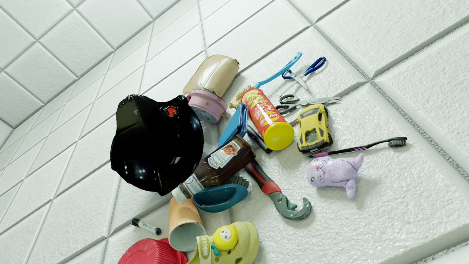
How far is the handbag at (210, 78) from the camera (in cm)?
111.9
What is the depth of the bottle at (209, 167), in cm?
73.5
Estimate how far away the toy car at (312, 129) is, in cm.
73.2
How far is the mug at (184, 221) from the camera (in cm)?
75.1
